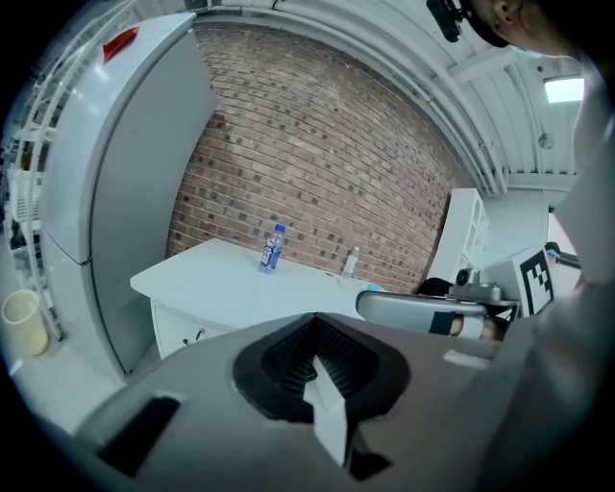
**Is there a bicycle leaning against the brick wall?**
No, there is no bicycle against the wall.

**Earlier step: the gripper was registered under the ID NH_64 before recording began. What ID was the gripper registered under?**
NH_64

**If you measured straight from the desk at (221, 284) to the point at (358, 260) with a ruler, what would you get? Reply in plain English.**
distance from the desk at (221, 284) to the point at (358, 260) is roughly 88.1 cm

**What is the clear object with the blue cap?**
It is a plastic bottle.

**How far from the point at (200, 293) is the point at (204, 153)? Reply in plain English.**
Between the point at (204, 153) and the point at (200, 293), the distance is 79.2 cm.

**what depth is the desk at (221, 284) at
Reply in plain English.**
From the lens, the desk at (221, 284) is about 37.8 cm away.

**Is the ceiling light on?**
Yes, it's on.

